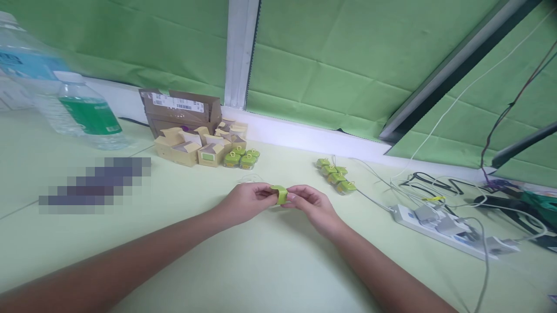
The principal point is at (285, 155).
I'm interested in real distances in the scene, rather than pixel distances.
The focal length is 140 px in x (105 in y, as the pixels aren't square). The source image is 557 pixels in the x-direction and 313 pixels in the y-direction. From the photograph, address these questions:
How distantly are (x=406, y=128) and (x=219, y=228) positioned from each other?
3.015 ft

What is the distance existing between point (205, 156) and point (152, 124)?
0.735 feet

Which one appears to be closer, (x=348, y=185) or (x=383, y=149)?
(x=348, y=185)

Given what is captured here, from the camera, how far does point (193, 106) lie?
398 millimetres

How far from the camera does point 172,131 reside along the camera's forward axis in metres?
0.368

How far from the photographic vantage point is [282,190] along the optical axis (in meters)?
0.278

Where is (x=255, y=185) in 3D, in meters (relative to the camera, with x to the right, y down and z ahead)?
(-0.058, 0.077, 0.266)

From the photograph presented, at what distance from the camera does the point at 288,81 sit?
0.556 metres

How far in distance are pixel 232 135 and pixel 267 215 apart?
351 mm

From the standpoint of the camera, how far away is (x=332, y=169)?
0.512 m

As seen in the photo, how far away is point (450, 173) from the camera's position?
2.622ft

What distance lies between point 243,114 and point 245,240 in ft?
1.975

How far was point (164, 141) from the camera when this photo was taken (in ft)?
1.217

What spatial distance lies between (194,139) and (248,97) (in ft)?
1.183

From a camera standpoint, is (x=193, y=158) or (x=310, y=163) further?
(x=310, y=163)

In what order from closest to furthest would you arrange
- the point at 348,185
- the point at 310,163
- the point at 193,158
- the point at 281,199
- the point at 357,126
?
the point at 281,199, the point at 193,158, the point at 348,185, the point at 310,163, the point at 357,126

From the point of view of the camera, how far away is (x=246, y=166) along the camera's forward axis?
0.437 meters

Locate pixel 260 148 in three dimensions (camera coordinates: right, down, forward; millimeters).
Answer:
(-112, -38, 597)

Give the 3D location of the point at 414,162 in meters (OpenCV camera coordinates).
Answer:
(0.694, 0.056, 0.755)

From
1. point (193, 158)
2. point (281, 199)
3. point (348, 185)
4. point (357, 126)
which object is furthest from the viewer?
point (357, 126)

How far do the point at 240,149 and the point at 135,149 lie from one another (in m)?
0.309

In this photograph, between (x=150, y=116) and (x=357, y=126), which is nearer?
(x=150, y=116)

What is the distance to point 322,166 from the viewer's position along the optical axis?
1.781ft
